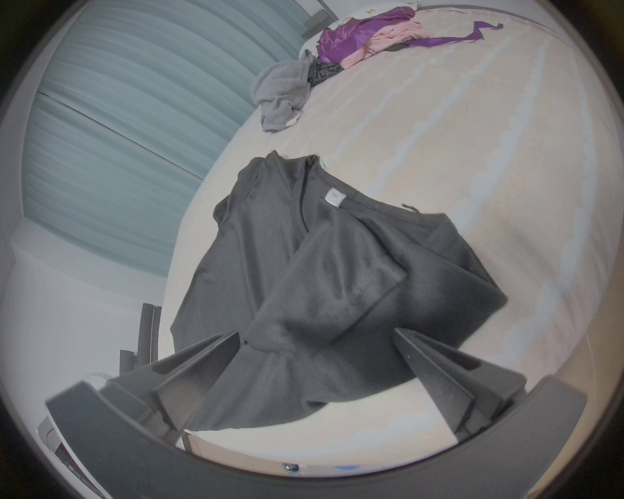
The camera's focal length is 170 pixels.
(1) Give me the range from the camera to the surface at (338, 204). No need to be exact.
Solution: Somewhere near 152 mm.
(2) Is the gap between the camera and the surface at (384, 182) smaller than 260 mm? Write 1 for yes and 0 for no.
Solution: 1
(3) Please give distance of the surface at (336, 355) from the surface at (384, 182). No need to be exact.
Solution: roughly 143 mm
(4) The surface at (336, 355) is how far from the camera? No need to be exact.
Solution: Its depth is about 104 mm.
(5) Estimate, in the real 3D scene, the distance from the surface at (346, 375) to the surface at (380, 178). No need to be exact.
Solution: Close to 158 mm.
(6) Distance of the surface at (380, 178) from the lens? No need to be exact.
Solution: The depth is 138 mm.
